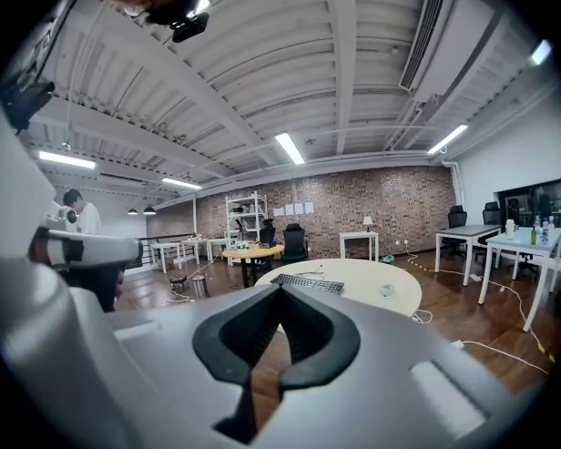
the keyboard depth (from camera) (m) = 0.8
